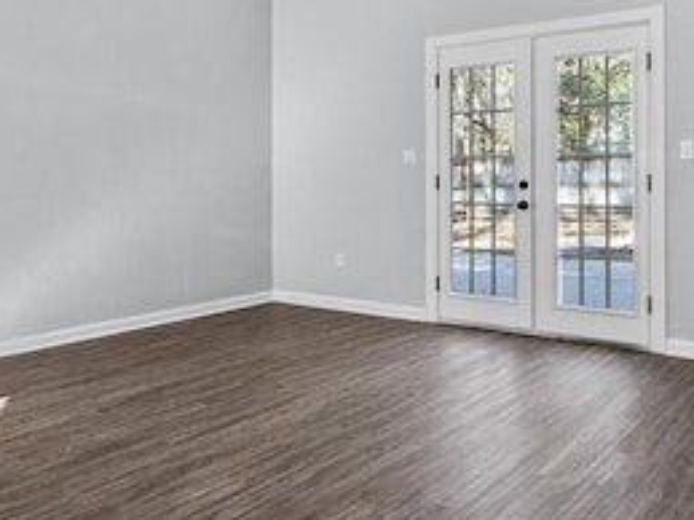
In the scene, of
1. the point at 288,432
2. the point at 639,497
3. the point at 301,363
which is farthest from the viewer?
the point at 301,363

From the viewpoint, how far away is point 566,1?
5102 mm

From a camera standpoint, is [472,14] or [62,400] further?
[472,14]

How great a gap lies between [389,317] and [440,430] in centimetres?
268

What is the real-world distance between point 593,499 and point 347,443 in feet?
3.32

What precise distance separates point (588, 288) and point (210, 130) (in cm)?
312

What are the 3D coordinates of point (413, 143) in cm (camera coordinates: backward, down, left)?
(-597, -90, -51)

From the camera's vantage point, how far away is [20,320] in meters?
5.17

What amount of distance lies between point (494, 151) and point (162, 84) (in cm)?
252

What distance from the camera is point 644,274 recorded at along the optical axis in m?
4.90

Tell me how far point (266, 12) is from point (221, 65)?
0.73 m

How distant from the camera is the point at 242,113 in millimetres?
6555

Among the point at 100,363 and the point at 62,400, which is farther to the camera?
the point at 100,363

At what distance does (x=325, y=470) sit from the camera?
308 centimetres

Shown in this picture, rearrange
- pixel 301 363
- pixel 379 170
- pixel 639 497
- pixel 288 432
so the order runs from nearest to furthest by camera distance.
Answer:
pixel 639 497 < pixel 288 432 < pixel 301 363 < pixel 379 170

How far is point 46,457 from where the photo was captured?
3.27m

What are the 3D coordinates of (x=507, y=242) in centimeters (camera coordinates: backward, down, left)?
(-555, -14, -112)

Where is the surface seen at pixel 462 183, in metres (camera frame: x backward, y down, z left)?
(-5.76, -0.58, -0.85)

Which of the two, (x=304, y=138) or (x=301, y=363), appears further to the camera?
(x=304, y=138)

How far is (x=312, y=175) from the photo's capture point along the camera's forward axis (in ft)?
21.7

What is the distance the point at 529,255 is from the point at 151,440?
2960mm

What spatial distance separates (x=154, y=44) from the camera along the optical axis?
19.0 feet

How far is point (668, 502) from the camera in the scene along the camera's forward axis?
275cm
